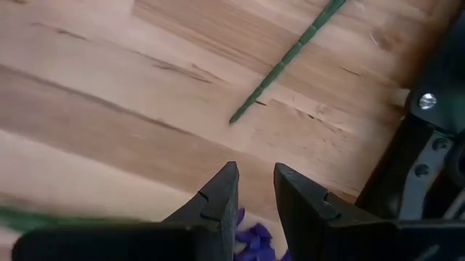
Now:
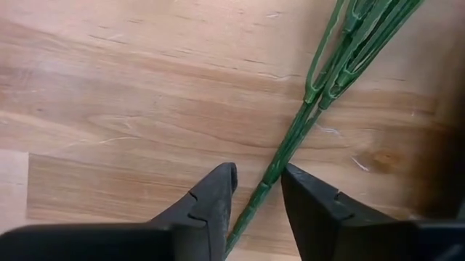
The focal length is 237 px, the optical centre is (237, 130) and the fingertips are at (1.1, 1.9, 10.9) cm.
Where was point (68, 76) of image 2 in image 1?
out of view
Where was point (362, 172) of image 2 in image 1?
[373, 44]
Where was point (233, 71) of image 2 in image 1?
out of view
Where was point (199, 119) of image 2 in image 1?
out of view
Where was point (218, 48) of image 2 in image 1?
out of view
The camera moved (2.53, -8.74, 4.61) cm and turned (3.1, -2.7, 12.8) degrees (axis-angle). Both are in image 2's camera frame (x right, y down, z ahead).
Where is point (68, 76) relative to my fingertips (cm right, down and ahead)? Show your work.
In image 1: out of view, so can't triangulate
Depth by eye ≈ 9.1 cm
Right of the camera = (x - centre x) × depth / focal length = (68 - 237) × 9.1 / 237 = -6.5 cm
Down from the camera = (y - centre y) × depth / focal length = (76 - 130) × 9.1 / 237 = -2.1 cm
From the fingertips = (right, down, depth) - fingertips = (-6.5, -2.1, 9.1) - (1.1, 1.9, 10.9) = (-7.6, -4.0, -1.8) cm
Between the fingers? no
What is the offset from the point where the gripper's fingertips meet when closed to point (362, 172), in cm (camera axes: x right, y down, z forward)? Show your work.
In image 1: (373, 44)
Lens distortion: small
Corrected for the turn = (373, 44) rotated by (-3.1, 2.7, -12.8) degrees = (364, 27)
Disparity in y = 27 - 172 = -145 px
Pixels from centre = 27 - 130 = -103 px
Depth = (focal length × move down - pixels from centre × move ahead) / disparity = (237 × (-8.74) - (-103) × 4.61) / (-145) = (-2071.38 - (-474.83)) / (-145) = -1596.55 / (-145) = 11.0 cm
Right of the camera = (x - centre x) × depth / focal length = (362 - 237) × 11.0 / 237 = 5.8 cm
Down from the camera = (y - centre y) × depth / focal length = (172 - 130) × 11.0 / 237 = 1.9 cm
From the fingertips = (right, down, depth) - fingertips = (5.8, 1.9, 11.0) - (1.1, 1.9, 10.9) = (4.7, 0.0, 0.1) cm
Between the fingers? maybe
